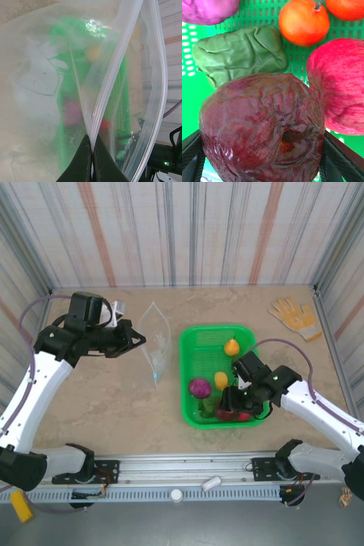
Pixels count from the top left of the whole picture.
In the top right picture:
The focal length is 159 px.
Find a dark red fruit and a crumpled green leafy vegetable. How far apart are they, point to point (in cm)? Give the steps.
Dark red fruit: at (260, 121), depth ≈ 7.3 cm
Crumpled green leafy vegetable: at (240, 53), depth ≈ 12.6 cm
Difference across the image ≈ 4.4 cm
Depth difference = 12.6 - 7.3 = 5.3 cm
Distance = sqrt(difference across the image^2 + depth difference^2) = sqrt(4.4^2 + 5.3^2) = 6.9 cm
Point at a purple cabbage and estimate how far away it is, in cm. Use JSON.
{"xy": [199, 2], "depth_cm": 12.1}
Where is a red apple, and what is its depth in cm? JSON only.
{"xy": [352, 85], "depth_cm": 9.5}
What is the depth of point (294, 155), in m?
0.076
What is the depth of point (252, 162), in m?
0.067
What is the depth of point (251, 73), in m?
0.128
